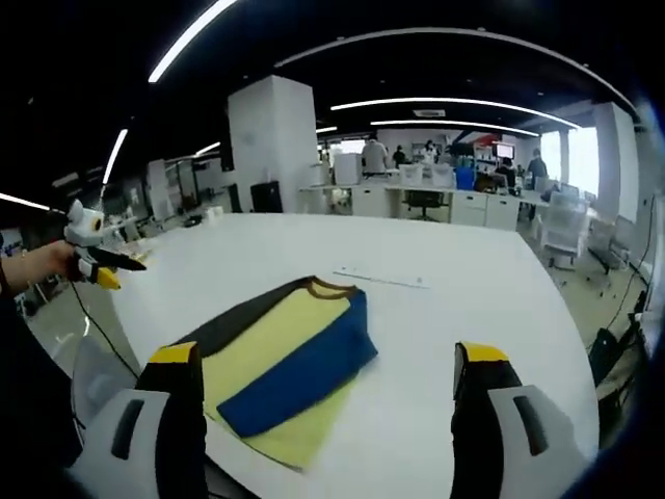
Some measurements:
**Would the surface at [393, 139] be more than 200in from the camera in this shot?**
Yes

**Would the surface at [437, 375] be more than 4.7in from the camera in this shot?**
Yes

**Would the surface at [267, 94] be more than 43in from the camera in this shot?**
Yes

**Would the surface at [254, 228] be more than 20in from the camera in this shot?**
Yes

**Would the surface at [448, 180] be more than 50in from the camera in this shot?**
Yes

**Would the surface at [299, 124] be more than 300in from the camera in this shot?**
No

